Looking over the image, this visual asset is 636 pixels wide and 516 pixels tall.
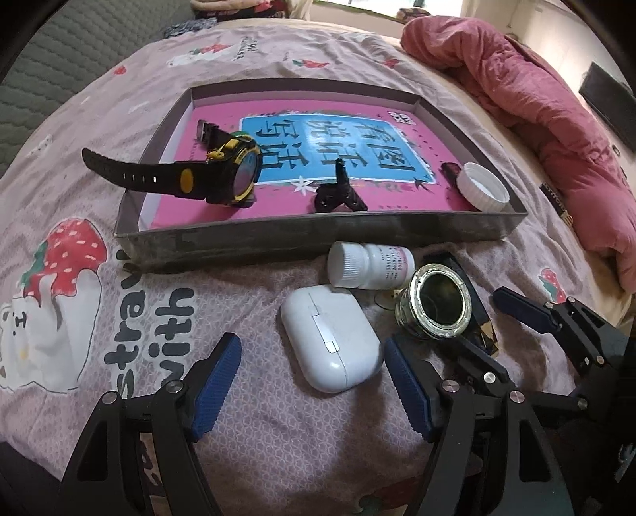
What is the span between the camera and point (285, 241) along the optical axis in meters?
0.128

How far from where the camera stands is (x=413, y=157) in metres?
0.208

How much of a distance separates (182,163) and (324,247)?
0.302 feet

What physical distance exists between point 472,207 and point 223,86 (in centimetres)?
29.2

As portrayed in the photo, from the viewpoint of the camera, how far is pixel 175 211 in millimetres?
140

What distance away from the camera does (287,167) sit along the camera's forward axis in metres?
0.174

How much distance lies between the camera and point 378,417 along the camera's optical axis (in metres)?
0.109

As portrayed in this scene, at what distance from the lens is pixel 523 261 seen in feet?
0.559

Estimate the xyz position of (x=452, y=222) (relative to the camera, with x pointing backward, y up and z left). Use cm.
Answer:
(-14.0, 3.2, -9.1)

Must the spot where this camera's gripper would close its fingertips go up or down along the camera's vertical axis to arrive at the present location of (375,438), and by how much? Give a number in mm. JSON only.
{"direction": "down", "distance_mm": 52}

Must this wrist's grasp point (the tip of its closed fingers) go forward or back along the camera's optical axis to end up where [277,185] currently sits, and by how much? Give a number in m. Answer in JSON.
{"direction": "forward", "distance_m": 0.032}

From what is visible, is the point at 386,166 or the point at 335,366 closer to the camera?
the point at 335,366

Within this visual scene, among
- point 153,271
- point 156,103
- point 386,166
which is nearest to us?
point 153,271

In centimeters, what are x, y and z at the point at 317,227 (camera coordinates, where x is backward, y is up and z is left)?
(-12.1, 2.2, -0.2)

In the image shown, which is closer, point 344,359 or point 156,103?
point 344,359

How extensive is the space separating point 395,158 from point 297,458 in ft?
0.787

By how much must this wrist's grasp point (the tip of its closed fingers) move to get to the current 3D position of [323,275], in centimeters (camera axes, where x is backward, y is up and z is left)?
(-1.3, 3.3, -0.6)

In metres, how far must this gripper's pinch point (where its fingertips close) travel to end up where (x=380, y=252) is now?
0.059

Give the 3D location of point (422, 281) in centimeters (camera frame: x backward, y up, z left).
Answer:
(-12.3, -0.5, -5.8)

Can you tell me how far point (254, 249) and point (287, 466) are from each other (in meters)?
0.116

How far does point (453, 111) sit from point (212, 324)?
491mm

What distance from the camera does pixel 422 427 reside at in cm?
6.4

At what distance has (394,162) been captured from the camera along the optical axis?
19.7cm

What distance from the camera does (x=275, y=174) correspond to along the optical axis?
0.553ft

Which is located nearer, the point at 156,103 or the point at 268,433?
the point at 268,433

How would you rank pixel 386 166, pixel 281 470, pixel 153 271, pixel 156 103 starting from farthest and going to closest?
pixel 156 103 > pixel 386 166 > pixel 153 271 > pixel 281 470

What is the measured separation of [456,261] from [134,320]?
207 millimetres
